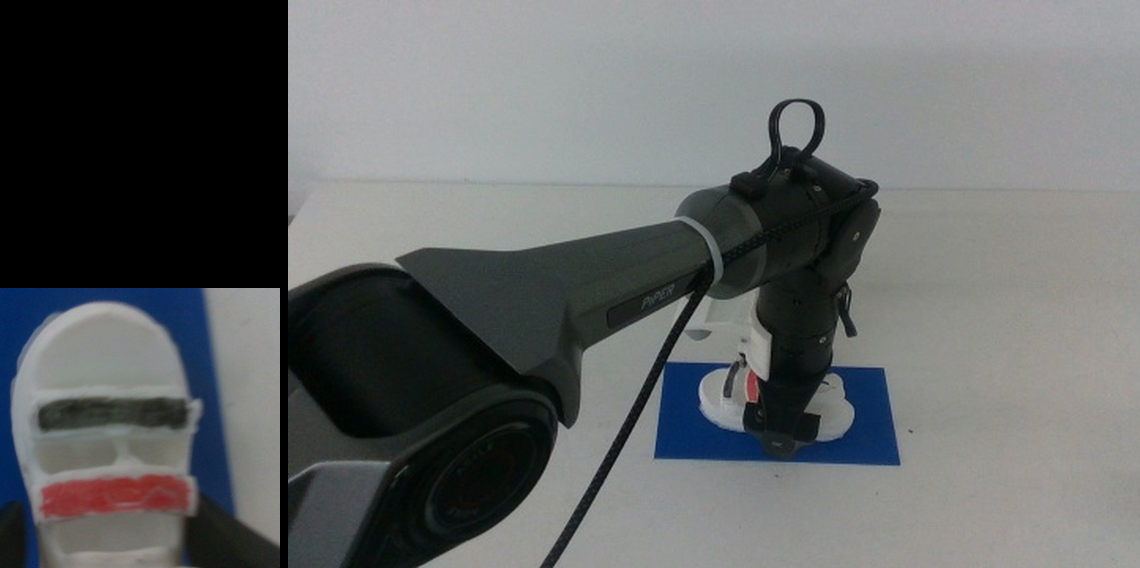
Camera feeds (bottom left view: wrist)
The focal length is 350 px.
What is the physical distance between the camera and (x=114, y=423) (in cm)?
10.5

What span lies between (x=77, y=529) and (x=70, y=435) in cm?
2.8

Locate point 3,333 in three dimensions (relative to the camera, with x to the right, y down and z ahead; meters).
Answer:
(-0.048, -0.033, 0.121)

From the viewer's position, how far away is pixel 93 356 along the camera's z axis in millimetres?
107

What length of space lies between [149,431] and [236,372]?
62mm

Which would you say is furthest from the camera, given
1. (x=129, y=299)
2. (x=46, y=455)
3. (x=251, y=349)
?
(x=251, y=349)

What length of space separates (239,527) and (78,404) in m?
0.054

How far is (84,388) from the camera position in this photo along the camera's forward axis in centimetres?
10.4

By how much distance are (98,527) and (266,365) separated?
0.099 metres

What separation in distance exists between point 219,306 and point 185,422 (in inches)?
2.29

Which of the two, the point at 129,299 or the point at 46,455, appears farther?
the point at 129,299

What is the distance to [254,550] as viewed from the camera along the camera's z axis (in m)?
0.082

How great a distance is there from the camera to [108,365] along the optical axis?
108 mm

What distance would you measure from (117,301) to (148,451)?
57 millimetres

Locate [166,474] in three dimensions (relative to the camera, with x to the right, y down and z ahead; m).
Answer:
(0.008, 0.014, 0.109)

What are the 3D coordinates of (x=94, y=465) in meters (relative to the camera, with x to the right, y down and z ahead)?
(-0.014, 0.011, 0.106)

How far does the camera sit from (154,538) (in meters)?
0.111

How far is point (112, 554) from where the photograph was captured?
0.106 m

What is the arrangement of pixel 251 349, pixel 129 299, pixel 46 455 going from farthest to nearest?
pixel 251 349
pixel 129 299
pixel 46 455

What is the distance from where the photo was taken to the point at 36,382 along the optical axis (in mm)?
103

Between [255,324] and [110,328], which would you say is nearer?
[110,328]

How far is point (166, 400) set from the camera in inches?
4.28

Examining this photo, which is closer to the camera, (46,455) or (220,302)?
(46,455)
